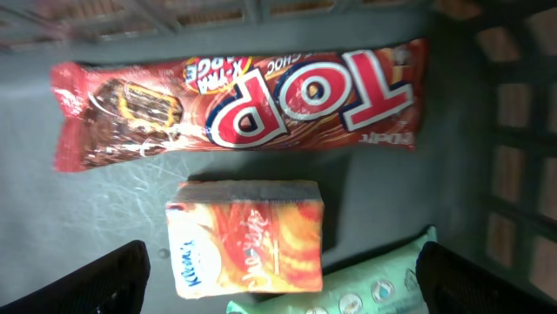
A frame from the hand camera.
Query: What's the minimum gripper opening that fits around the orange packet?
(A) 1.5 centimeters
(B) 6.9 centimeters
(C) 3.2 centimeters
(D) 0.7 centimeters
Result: (B) 6.9 centimeters
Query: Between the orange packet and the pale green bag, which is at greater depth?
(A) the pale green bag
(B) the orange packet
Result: (A) the pale green bag
